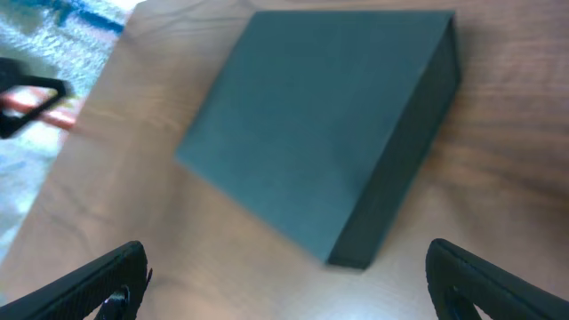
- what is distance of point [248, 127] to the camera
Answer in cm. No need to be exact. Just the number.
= 25
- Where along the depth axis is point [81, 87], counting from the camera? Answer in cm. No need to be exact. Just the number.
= 80
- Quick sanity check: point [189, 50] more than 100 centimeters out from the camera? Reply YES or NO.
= NO
